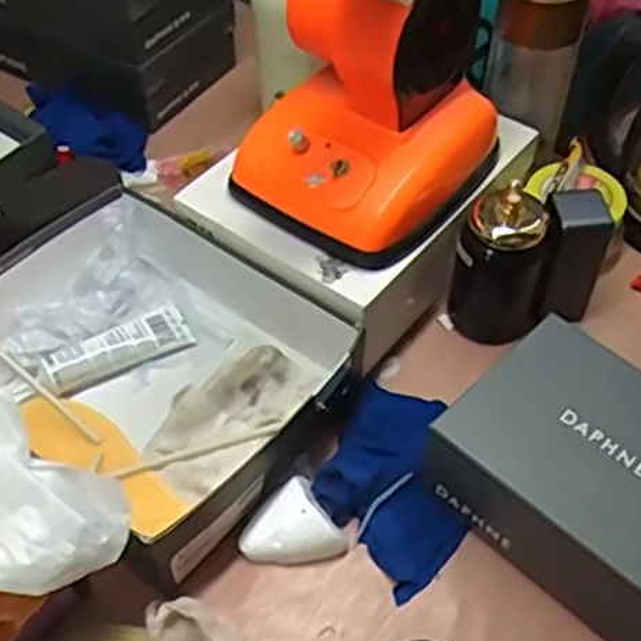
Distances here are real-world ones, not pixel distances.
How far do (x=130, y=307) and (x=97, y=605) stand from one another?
1.004 ft

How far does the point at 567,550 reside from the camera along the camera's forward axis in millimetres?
586

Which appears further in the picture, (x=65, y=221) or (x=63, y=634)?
(x=65, y=221)

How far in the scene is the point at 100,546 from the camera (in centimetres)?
53.1

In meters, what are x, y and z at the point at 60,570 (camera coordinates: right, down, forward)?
(-0.163, 0.157, 0.515)

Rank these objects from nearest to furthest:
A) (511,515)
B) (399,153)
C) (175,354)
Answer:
(511,515) < (399,153) < (175,354)

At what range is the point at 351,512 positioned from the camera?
2.226ft

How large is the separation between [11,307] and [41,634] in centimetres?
29.8

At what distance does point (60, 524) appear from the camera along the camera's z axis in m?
0.517

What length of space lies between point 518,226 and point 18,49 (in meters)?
0.680

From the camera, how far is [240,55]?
3.535 feet

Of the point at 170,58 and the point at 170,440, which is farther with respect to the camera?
the point at 170,58

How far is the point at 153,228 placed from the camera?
0.813m

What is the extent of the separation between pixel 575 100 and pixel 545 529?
46.9cm

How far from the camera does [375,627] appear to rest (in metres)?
0.635

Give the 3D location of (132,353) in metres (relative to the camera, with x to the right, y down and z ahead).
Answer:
(-0.175, 0.031, 0.769)

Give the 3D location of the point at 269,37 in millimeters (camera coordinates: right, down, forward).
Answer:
(-56, -310, 918)

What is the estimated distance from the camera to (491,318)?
2.646ft

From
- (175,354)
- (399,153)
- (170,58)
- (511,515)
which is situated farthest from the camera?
(170,58)

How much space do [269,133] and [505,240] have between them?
228 millimetres

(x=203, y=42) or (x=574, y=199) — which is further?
(x=203, y=42)

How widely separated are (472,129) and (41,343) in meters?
0.438

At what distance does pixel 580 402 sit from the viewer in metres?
0.632
